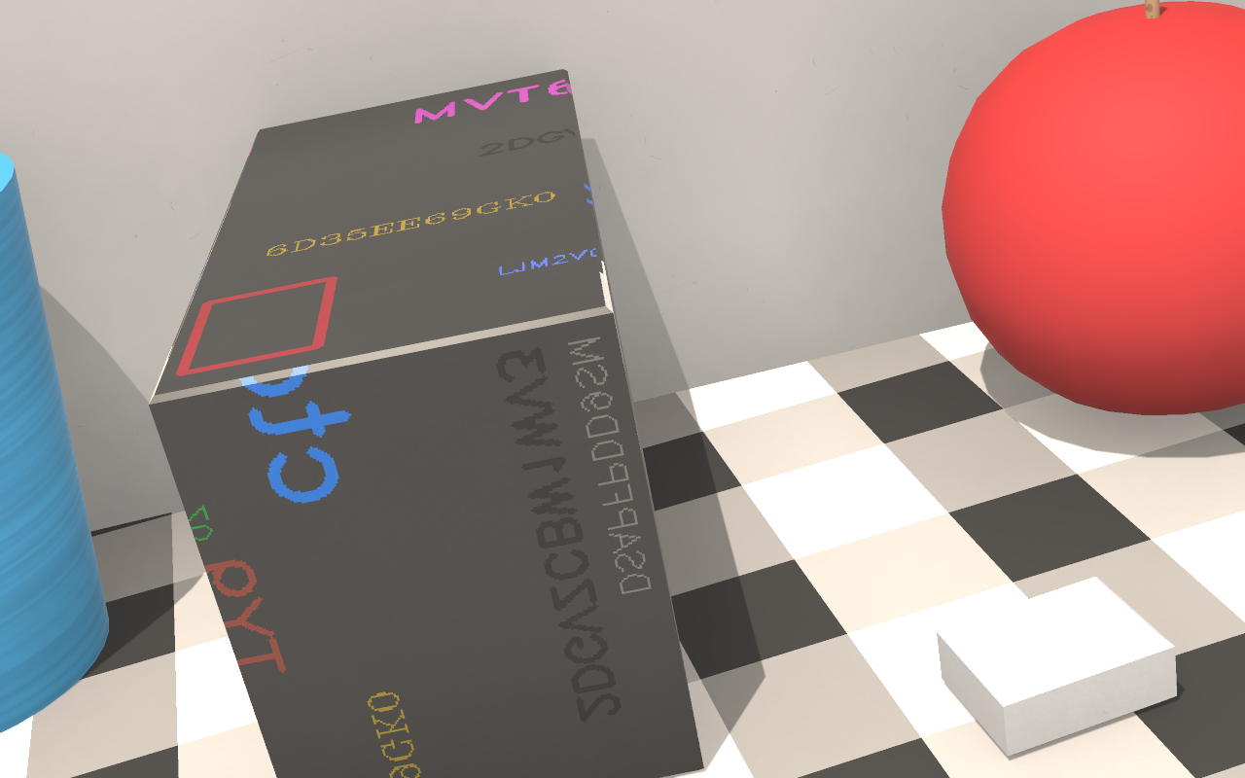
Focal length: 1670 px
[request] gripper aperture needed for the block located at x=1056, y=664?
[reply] approximately 1.2 inches
